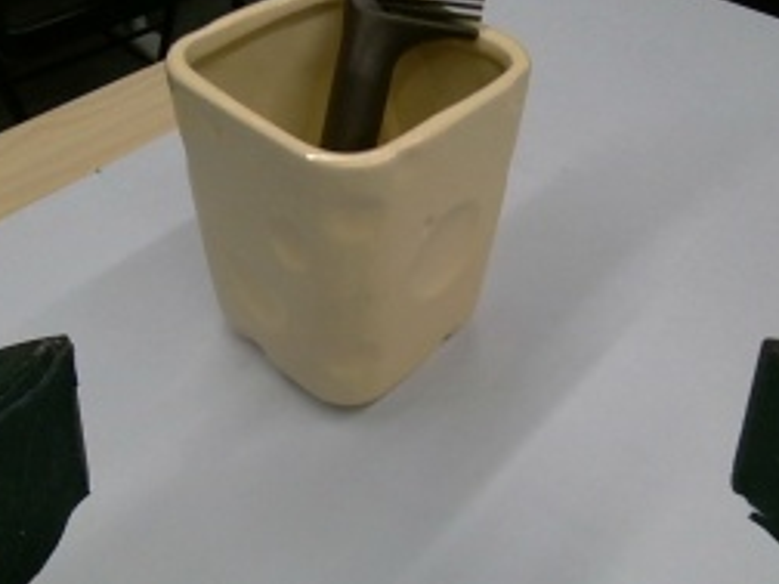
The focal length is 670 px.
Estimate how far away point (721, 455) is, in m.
0.234
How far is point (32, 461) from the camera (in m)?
0.080
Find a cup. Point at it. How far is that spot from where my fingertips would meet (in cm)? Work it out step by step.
Where the fingertips would meet: pixel (421, 370), depth ≈ 11.2 cm
Cup: pixel (344, 233), depth ≈ 17.1 cm
Ahead = object depth - fingertip depth = 17.1 - 11.2 = 5.9 cm
Right of the fingertips ≈ -1.4 cm
Down from the fingertips ≈ -3.4 cm
Straight-line distance = √(ahead² + right² + down²) = √(5.9² + (-1.4)² + (-3.4)²) = 7.0 cm
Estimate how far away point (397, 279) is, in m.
0.192
